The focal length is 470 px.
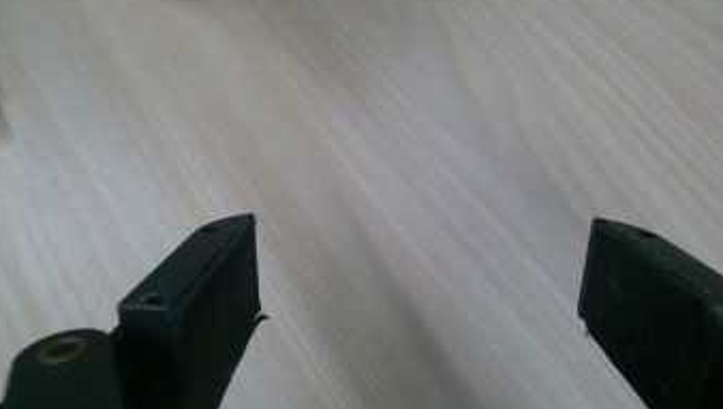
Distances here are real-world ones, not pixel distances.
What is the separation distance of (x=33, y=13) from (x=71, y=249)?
10.0cm

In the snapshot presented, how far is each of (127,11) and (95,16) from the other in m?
0.013

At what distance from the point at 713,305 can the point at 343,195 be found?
12.5cm

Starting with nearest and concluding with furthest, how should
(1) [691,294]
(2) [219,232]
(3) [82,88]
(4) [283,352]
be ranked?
(1) [691,294], (2) [219,232], (4) [283,352], (3) [82,88]

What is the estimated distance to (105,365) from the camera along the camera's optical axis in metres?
0.061

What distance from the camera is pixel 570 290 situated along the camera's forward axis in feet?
0.549

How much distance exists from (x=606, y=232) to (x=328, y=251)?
0.100 m

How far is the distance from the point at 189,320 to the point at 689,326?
0.074 metres

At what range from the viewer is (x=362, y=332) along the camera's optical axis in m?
0.160

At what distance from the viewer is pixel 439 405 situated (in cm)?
15.5

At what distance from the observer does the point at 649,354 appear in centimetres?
7.6

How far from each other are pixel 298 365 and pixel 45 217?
0.104 m

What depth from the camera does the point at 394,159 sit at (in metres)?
0.178

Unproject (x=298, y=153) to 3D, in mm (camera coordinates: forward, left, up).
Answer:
(177, 24, 19)

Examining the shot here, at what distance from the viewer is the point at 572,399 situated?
0.157 m

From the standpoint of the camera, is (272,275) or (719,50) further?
(719,50)

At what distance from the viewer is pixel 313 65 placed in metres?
0.188

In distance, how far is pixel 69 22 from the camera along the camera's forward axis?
0.189m

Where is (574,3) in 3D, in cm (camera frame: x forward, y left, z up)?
(20.1, -9.3, 8.8)

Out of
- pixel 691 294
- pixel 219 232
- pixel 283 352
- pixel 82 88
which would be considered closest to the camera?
pixel 691 294

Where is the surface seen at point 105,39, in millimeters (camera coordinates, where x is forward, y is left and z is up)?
(187, 102, 66)

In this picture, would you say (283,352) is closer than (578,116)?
Yes

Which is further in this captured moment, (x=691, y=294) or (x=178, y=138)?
(x=178, y=138)
